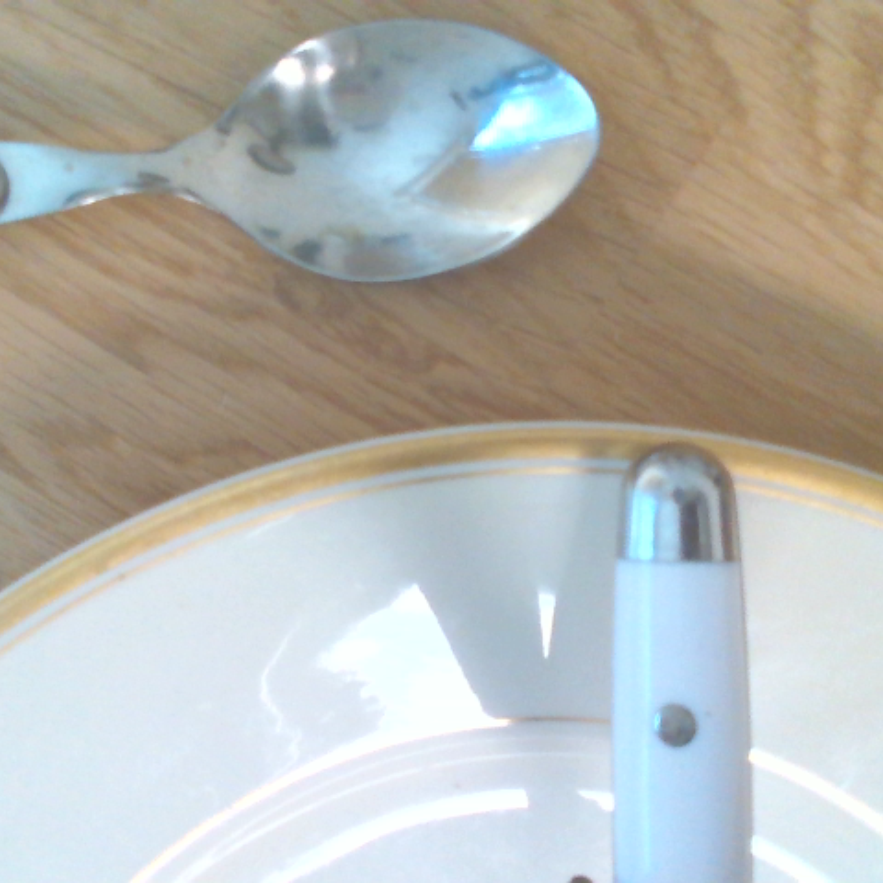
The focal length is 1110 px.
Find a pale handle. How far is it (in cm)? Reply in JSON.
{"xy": [679, 657], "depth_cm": 12.7}
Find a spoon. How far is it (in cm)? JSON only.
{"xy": [398, 151], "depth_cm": 15.0}
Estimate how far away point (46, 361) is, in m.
0.168
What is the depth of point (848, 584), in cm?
15.0
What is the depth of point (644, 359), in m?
0.172
